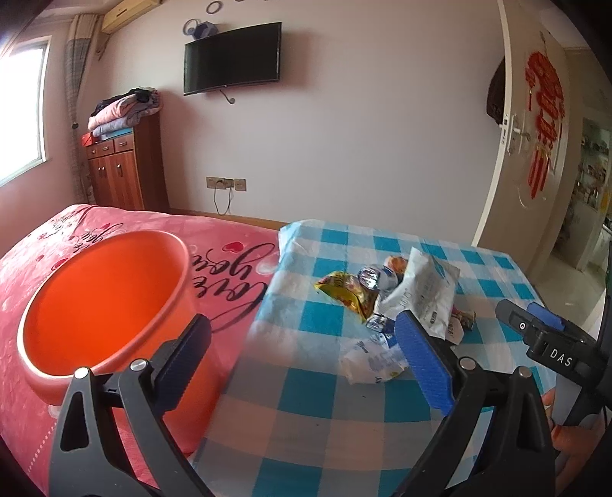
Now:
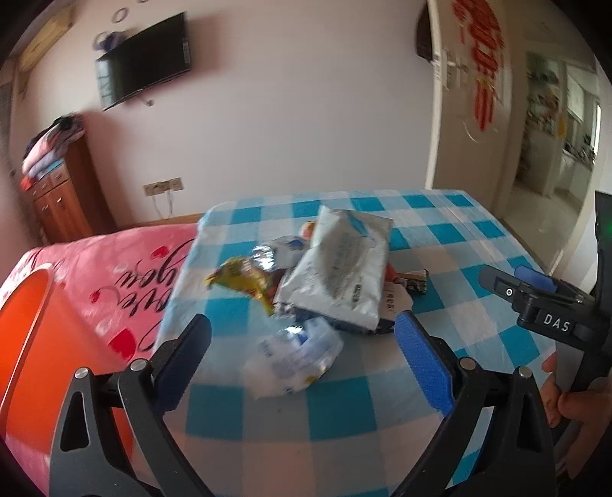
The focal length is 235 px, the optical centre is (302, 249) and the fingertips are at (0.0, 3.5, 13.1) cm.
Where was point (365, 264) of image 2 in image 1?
[440, 298]
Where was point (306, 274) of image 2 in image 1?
[401, 296]
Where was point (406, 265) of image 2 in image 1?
[461, 305]
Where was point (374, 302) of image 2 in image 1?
[444, 326]
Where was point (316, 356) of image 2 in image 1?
[399, 358]
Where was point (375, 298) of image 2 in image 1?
[445, 323]
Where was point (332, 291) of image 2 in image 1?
[418, 312]
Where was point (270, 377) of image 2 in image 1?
[365, 368]
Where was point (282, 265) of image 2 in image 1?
[381, 286]
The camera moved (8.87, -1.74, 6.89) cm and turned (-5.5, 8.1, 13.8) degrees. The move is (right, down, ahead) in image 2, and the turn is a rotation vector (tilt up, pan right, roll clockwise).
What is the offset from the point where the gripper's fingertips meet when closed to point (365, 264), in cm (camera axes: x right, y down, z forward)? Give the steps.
In image 1: (440, 298)
Lens distortion: too large to triangulate
Estimated depth ≈ 22.6 cm
Right of the camera ≈ 6.2 cm
Down from the camera ≈ 1.5 cm
Offset = (right, down, depth) - fingertips = (6.2, 1.5, 22.6) - (0.0, 3.5, 13.1) = (6.2, -2.0, 9.5) cm
If I closed now, would that point be between the fingertips? no
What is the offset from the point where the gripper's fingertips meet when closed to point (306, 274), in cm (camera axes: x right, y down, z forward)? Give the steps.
In image 1: (401, 296)
Lens distortion: too large to triangulate
Estimated depth ≈ 22.1 cm
Right of the camera = (x - centre x) · depth / focal length = (306 - 302) · 22.1 / 235 = 0.4 cm
Down from the camera = (y - centre y) · depth / focal length = (274 - 249) · 22.1 / 235 = 2.4 cm
Offset = (right, down, depth) - fingertips = (0.4, 2.4, 22.1) - (0.0, 3.5, 13.1) = (0.4, -1.1, 9.0) cm
If I closed now, would that point be between the fingertips? no
